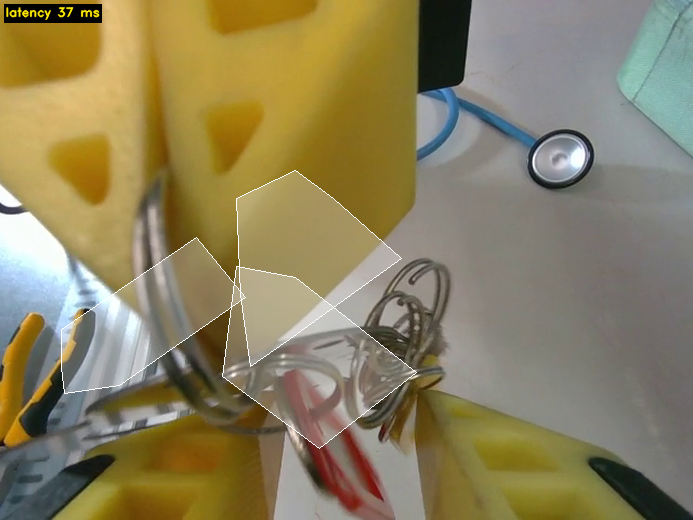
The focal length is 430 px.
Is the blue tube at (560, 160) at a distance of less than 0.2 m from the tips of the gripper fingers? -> Nope.
